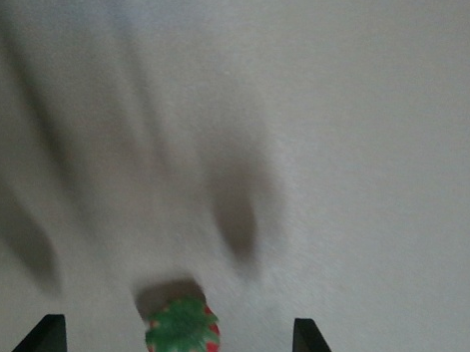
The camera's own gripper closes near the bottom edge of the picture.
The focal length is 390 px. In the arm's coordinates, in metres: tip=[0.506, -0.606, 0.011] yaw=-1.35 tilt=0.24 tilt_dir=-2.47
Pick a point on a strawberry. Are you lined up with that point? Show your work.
Strawberry: at (183, 334)
Where the gripper would land: (180, 339)
Gap right in the picture ≈ 0.001 m
Gap up in the picture ≈ 0.002 m
Picture right, in the arm's axes = (cos(yaw), sin(yaw)) = (cos(-1.35), sin(-1.35)) = (0.219, -0.976)
Picture up, in the arm's axes = (-sin(yaw), cos(yaw)) = (0.976, 0.219)
Move = gap right × picture right + gap up × picture up = 0.001 × (0.219, -0.976) + 0.002 × (0.976, 0.219) = (0.002, -0.001) m
Goal = tip + move = (0.506, -0.606) + (0.002, -0.001) = (0.508, -0.607) m
Distance to move = √(0.002² + (-0.001)²) = 0.002 m
Lined up (within 0.02 m)? 0.002 < 0.02, so yes
